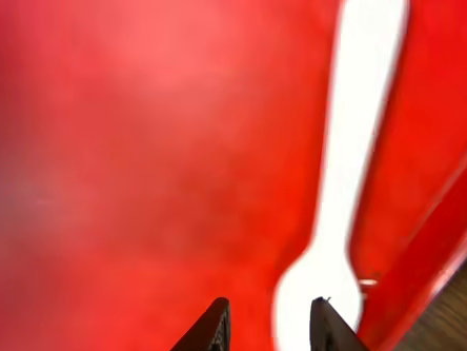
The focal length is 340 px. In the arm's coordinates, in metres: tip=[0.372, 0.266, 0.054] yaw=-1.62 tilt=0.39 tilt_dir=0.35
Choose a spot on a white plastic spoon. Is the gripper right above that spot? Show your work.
White plastic spoon: at (358, 158)
Where the gripper would land: (288, 265)
Error right in the picture ≈ 0.027 m
Error up in the picture ≈ 0.043 m
Picture right, in the arm's axes = (cos(yaw), sin(yaw)) = (cos(-1.62), sin(-1.62)) = (-0.049, -0.999)
Picture up, in the arm's axes = (-sin(yaw), cos(yaw)) = (0.999, -0.049)
Move = error right × picture right + error up × picture up = 0.027 × (-0.049, -0.999) + 0.043 × (0.999, -0.049) = (0.042, -0.029) m
Target = tip + move = (0.372, 0.266) + (0.042, -0.029) = (0.414, 0.237) m
Distance to move = √(0.042² + (-0.029)²) = 0.051 m
Lined up (within 0.02 m)? 0.051 ≥ 0.02, so no
